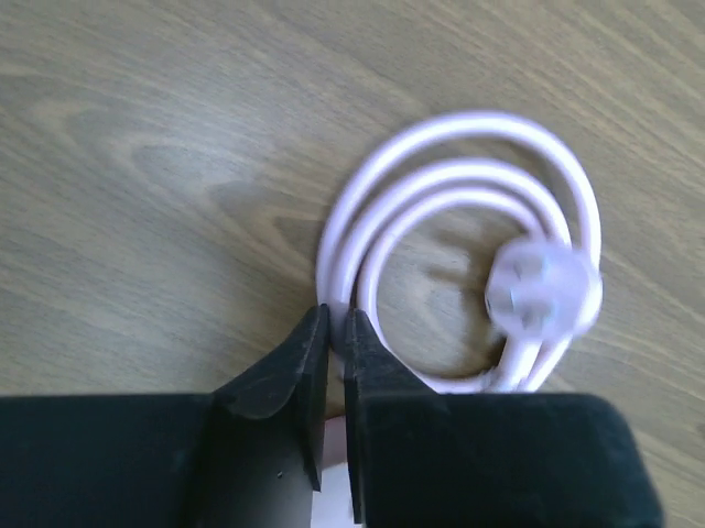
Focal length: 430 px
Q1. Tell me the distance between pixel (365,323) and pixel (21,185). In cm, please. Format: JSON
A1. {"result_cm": 11.4}

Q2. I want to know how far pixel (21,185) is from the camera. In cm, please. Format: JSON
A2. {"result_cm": 13.2}

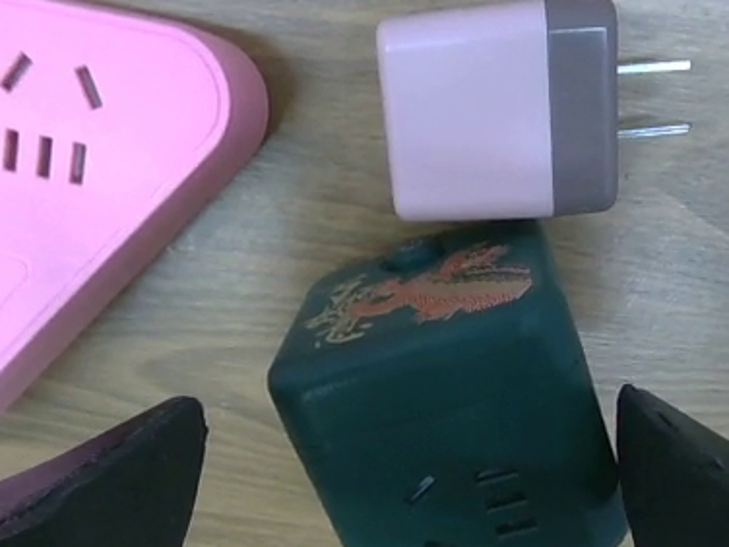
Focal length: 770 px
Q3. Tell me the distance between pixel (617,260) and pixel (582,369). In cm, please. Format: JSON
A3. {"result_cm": 5.7}

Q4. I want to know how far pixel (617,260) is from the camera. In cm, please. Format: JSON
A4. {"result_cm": 18.1}

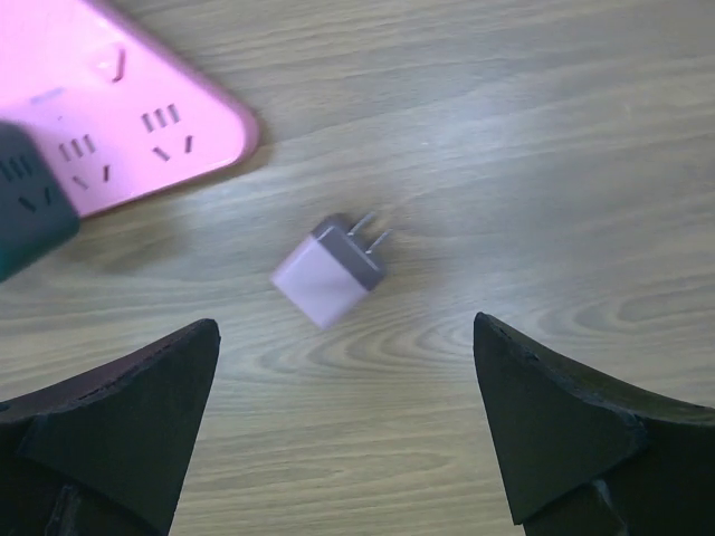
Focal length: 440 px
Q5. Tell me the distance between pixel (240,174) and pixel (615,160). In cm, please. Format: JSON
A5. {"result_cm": 19.7}

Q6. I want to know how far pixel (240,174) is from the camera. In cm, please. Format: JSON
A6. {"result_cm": 23.3}

